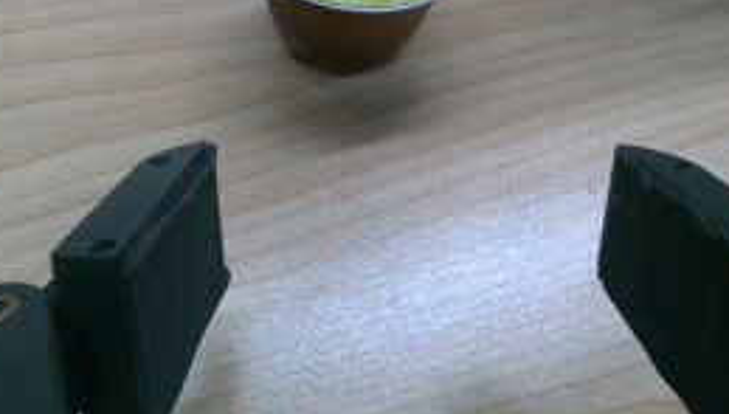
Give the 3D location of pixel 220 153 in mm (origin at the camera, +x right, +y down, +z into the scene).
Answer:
(-34, -13, 146)

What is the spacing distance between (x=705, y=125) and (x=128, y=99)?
156 mm

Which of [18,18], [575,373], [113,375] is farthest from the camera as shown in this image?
[18,18]

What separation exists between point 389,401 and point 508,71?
0.10m

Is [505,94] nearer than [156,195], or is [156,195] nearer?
[156,195]

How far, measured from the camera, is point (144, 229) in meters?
0.08

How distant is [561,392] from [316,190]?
0.07 meters

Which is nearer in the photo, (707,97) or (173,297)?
(173,297)

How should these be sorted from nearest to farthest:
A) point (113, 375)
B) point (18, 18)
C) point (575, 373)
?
point (113, 375) → point (575, 373) → point (18, 18)

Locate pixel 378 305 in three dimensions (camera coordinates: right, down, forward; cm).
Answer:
(0.3, 2.1, 13.1)

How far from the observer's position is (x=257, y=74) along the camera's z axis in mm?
160

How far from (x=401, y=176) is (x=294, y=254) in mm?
33

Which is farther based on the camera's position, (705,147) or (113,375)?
(705,147)

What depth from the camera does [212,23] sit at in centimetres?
16.6

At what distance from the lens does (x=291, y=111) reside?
15.5 centimetres

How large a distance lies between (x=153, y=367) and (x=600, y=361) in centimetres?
9.5

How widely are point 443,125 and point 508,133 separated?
1.7 centimetres

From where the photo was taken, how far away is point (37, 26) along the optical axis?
0.521 ft

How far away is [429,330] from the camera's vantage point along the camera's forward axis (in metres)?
0.13

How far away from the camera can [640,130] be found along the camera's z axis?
0.545 feet

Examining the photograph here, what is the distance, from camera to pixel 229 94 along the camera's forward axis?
0.15 meters

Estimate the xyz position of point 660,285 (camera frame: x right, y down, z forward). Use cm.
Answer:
(4.4, 1.2, 8.9)

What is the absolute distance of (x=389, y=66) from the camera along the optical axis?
0.17 meters
